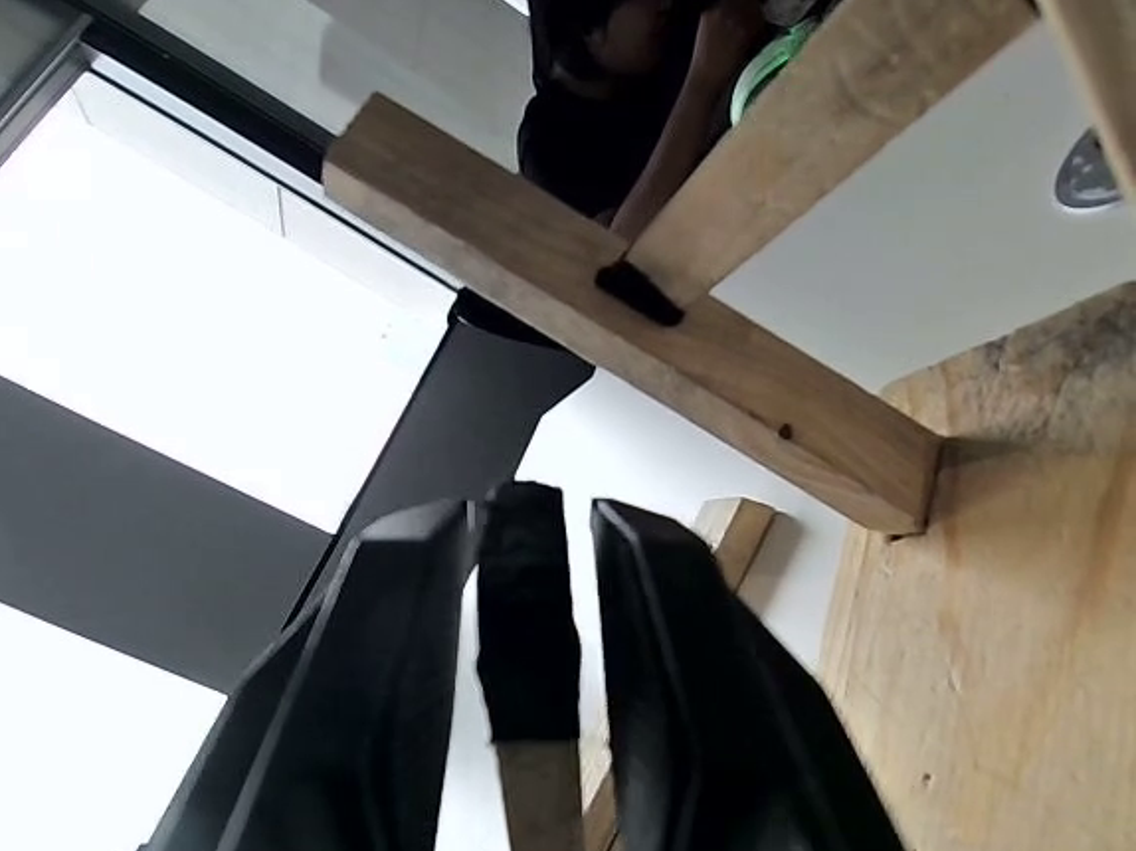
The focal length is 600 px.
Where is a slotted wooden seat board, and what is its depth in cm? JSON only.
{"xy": [980, 667], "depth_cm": 14.9}
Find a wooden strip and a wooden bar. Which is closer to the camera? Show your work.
Wooden strip: at (887, 54), depth ~ 10.6 cm
Wooden bar: at (1093, 24), depth ~ 8.0 cm
Comparison: 8.0 < 10.6
Closer to the camera: wooden bar
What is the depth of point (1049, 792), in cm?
12.3
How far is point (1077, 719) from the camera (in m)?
0.125
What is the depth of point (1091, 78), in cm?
8.5
